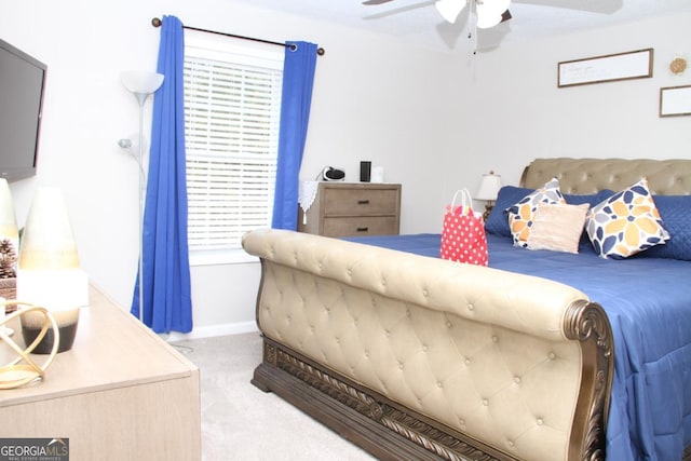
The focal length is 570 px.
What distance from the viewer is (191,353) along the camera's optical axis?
3777 mm

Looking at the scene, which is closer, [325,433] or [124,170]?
[325,433]

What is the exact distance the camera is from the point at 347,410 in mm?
2641

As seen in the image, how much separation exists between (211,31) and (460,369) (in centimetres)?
298

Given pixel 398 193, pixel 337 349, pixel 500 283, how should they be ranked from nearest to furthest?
pixel 500 283, pixel 337 349, pixel 398 193

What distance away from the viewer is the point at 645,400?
6.10 feet

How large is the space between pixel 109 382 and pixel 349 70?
4.00 m

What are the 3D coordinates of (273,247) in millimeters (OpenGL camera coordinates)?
(-371, -89, -2943)

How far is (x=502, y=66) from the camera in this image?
495cm

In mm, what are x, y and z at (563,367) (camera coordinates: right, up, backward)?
(665, -419, -1741)

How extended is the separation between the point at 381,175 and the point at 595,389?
3.20m

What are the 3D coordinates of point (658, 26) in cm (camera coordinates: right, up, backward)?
(216, 141, -394)

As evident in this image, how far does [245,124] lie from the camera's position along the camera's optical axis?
4301 millimetres

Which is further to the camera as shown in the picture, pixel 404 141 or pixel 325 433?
pixel 404 141

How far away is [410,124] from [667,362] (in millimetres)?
3529

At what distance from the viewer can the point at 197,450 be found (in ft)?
3.81

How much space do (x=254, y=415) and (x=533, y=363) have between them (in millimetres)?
1558

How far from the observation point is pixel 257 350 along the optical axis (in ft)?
12.9

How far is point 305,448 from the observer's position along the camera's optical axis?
8.27 ft

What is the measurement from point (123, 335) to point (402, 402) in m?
1.31

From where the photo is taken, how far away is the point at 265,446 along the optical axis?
99.6 inches

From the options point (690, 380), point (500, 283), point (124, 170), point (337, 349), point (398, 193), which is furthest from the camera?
point (398, 193)

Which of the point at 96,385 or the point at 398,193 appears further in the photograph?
the point at 398,193
